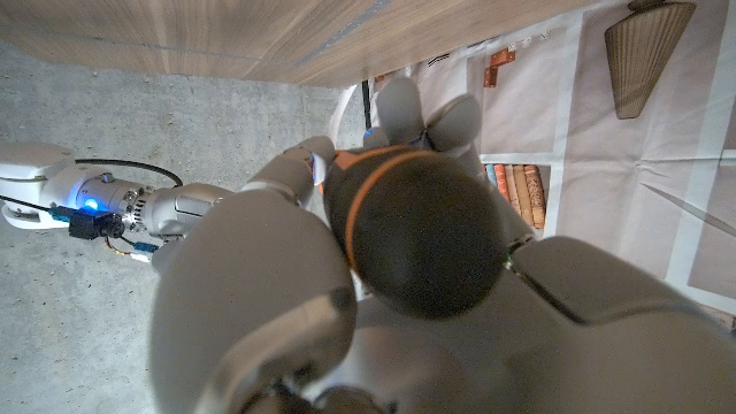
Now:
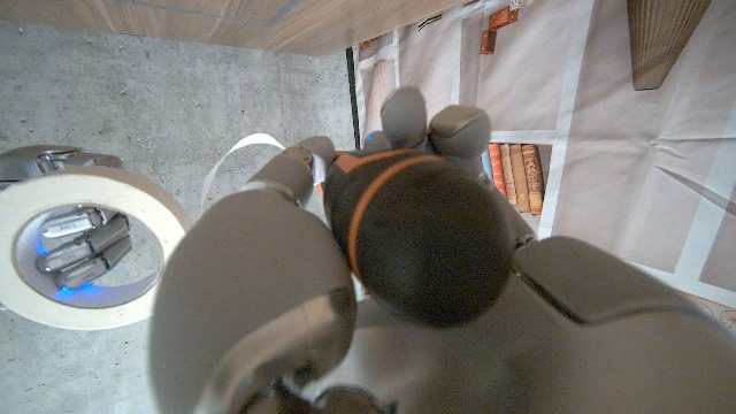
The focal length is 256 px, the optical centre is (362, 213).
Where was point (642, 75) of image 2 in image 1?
[623, 106]
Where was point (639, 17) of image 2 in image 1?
[617, 60]
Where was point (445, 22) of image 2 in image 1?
[452, 60]
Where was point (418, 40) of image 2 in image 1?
[428, 75]
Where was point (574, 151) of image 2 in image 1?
[570, 170]
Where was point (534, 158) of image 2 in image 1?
[535, 177]
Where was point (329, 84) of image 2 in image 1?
[346, 112]
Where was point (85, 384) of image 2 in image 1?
[118, 388]
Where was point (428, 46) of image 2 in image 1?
[437, 80]
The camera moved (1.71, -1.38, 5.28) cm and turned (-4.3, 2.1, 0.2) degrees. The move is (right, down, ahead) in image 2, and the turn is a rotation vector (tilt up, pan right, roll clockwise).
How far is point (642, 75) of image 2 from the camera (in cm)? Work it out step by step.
Same point in image 1: (623, 106)
Lens distortion: small, but non-square pixels can throw off triangulation
Depth: about 30.2 cm
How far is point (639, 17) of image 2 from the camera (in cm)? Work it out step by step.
Same point in image 1: (617, 60)
Lens distortion: small, but non-square pixels can throw off triangulation
Depth: about 29.5 cm
